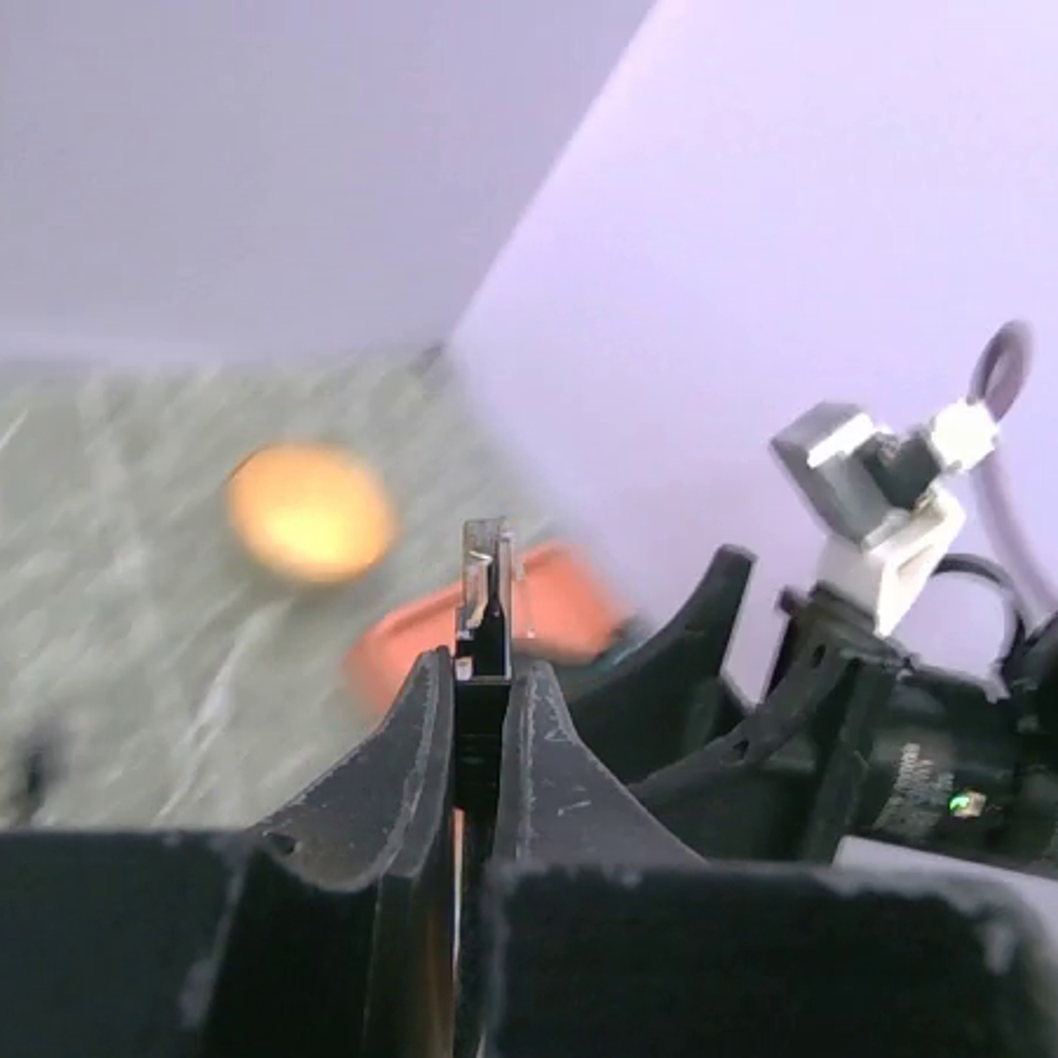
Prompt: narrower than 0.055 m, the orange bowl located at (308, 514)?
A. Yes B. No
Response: B

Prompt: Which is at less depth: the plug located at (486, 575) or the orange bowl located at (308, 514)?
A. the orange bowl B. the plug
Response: B

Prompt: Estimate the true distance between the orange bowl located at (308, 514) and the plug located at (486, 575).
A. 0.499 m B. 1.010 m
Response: A

